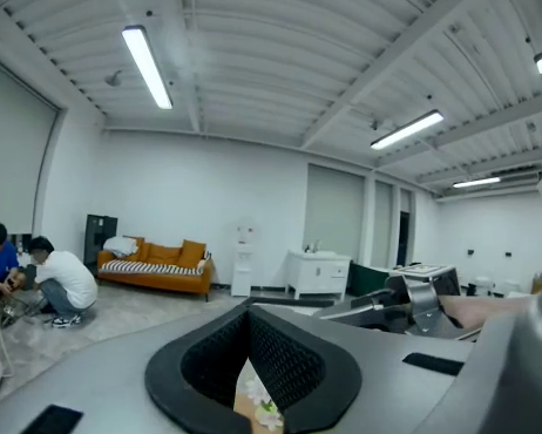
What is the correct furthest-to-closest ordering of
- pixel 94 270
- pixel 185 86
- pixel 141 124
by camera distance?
pixel 141 124 → pixel 94 270 → pixel 185 86

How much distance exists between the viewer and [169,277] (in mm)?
2081

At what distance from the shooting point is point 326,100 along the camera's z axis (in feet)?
6.960

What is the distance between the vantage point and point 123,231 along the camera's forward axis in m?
2.448

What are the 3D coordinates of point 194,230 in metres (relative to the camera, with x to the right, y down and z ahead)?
(-1.291, 0.229, 2.809)

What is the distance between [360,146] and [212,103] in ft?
9.063

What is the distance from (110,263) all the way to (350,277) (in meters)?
4.133

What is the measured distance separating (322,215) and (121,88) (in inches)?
159.78

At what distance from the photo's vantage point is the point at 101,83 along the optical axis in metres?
1.437

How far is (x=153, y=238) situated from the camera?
260.4 centimetres

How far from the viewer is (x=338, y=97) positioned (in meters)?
2.037

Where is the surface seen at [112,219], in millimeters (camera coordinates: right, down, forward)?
(-2621, 41, 2260)

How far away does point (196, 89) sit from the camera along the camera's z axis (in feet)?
6.359

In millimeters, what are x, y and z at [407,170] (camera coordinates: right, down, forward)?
(3416, -1138, 3901)

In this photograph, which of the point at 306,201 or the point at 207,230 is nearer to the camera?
the point at 207,230

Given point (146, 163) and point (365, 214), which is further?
point (365, 214)

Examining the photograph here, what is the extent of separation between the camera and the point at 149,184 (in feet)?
8.603

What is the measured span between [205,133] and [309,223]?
8.344 feet

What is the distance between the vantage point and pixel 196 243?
274.1 cm

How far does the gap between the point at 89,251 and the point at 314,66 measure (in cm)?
400.7

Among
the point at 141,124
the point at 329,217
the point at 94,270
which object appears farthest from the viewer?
the point at 329,217

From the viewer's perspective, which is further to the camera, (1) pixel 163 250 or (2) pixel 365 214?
(2) pixel 365 214

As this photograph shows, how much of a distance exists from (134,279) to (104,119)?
3002 millimetres
